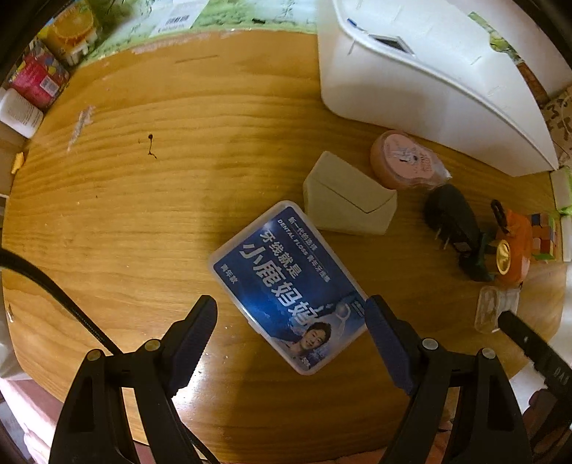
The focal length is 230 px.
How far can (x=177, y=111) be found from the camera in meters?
0.149

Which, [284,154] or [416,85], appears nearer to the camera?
[416,85]

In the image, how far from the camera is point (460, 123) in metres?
0.121

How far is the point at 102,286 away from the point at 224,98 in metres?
0.176

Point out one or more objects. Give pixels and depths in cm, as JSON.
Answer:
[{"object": "dental floss box", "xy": [288, 283], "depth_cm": 11.1}]

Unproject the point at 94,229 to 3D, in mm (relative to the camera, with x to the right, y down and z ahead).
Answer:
(-152, -3, 132)

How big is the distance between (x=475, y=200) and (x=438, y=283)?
101 mm

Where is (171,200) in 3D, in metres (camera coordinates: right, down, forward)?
(-0.079, -0.022, 0.141)

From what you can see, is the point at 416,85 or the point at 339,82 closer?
the point at 416,85

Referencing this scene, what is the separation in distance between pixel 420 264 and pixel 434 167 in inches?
3.11

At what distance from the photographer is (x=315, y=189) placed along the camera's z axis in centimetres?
12.9

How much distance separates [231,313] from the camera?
0.138 metres

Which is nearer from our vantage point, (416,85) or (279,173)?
(416,85)

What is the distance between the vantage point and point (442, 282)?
15.5cm

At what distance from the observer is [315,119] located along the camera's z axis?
0.158 meters

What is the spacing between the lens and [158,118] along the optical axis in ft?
0.481

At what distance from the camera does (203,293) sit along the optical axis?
13.7 cm
